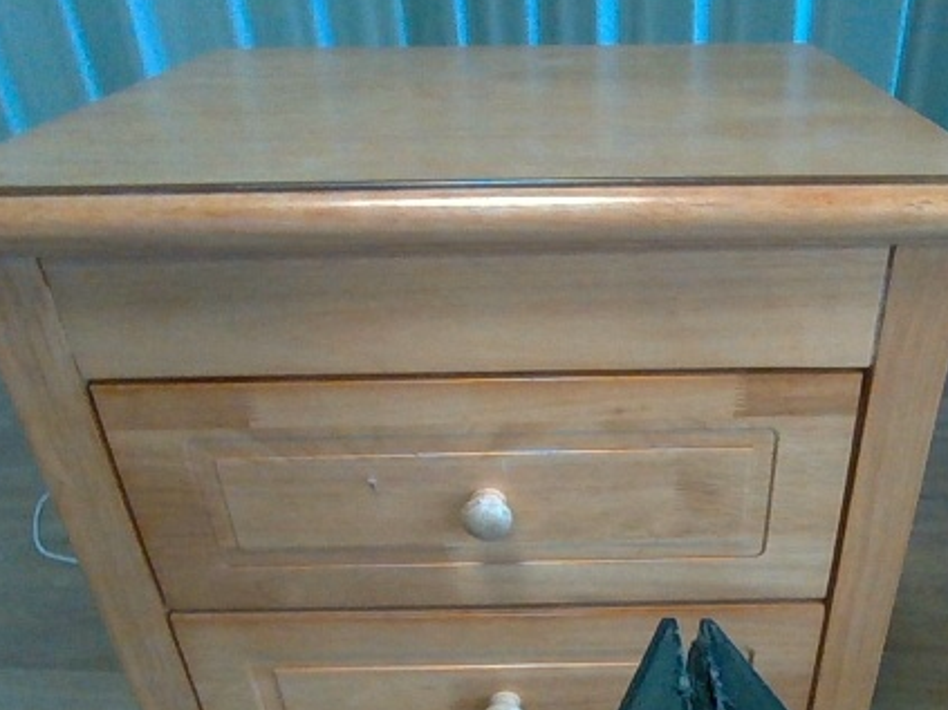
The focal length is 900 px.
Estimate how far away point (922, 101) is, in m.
1.495
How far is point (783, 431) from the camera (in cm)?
43.9
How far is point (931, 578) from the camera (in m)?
0.897
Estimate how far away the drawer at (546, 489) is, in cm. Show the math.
True size ≈ 36.5 cm
Edges: (128, 497), (843, 485)
Apparent size = √((843 - 128)² + (497 - 485)²) = 715 px
Depth = focal length · true size / apparent size = 900 · 36.5 / 715 = 45.9 cm
